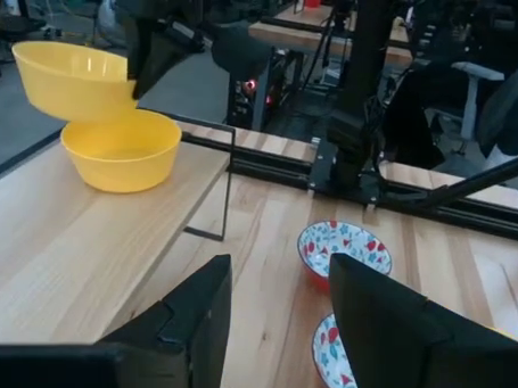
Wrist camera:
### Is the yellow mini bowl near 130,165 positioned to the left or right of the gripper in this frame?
left

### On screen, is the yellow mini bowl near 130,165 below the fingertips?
no

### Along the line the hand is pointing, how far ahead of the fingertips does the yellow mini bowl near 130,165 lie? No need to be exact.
0.24 metres

